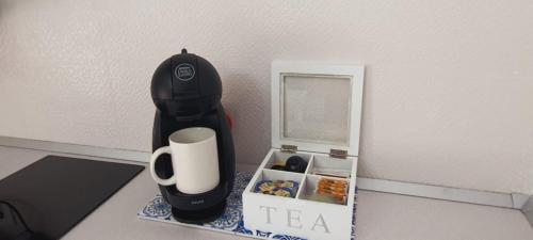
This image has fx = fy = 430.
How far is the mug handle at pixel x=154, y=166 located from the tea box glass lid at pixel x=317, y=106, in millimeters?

313 mm

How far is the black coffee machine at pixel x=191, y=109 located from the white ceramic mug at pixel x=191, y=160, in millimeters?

79 mm

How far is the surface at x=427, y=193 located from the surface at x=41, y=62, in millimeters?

840 mm

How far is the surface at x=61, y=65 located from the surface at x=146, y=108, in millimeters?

212 mm

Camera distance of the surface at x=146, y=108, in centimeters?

91.0 cm

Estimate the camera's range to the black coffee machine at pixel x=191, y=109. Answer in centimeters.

66.9 cm

